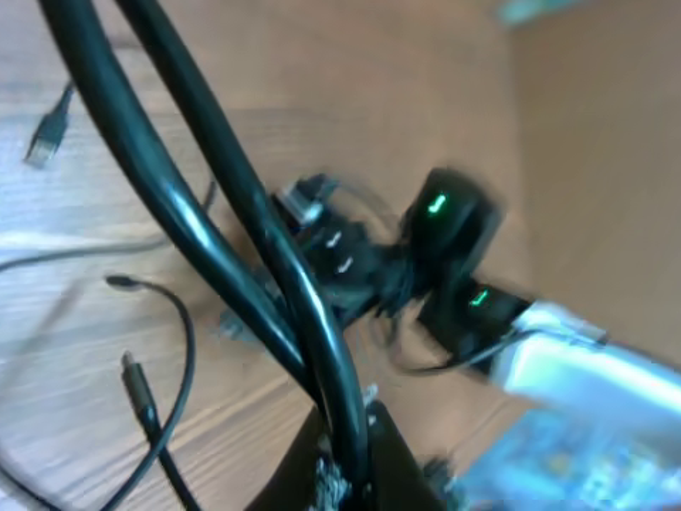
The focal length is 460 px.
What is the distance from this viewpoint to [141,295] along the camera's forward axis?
369 millimetres

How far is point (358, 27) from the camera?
57.7cm

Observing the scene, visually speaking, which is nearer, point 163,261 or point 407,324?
point 163,261

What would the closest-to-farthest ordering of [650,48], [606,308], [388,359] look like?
[388,359], [650,48], [606,308]

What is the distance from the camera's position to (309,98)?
0.510 m

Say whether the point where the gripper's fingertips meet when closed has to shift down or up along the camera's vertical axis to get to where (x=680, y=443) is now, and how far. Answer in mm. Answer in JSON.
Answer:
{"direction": "down", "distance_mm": 95}

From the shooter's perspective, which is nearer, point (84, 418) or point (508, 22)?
point (84, 418)

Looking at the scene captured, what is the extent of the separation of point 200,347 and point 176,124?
192mm

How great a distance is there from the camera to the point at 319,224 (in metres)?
0.380

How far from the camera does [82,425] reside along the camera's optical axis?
0.336 metres

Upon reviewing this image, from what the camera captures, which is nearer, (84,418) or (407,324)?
(84,418)

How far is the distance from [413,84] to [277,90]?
0.851ft

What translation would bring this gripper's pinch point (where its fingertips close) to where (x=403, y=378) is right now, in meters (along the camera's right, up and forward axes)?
(0.082, -0.130, 0.517)

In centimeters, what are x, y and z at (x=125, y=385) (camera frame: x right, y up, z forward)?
(-16.5, -10.0, 35.8)

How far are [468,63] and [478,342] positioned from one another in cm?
59.1

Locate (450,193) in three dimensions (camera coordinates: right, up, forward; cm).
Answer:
(8.9, 5.0, 37.0)

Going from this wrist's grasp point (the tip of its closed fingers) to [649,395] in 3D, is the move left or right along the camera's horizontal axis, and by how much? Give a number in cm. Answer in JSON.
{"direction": "right", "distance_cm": 21.3}

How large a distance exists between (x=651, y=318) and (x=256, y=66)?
0.812m

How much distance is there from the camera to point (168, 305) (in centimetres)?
38.5

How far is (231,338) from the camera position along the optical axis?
42.6 cm

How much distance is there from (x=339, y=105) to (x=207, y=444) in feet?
1.267

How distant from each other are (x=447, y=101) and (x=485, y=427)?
1.793 ft

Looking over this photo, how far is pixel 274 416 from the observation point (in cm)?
45.8

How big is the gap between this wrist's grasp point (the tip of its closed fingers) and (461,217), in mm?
297

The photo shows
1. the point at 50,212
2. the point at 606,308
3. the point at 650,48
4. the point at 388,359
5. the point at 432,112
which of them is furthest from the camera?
the point at 606,308

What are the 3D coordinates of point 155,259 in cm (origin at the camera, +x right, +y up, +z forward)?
(-15.0, -0.3, 37.9)

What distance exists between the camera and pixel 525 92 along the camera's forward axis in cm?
93.0
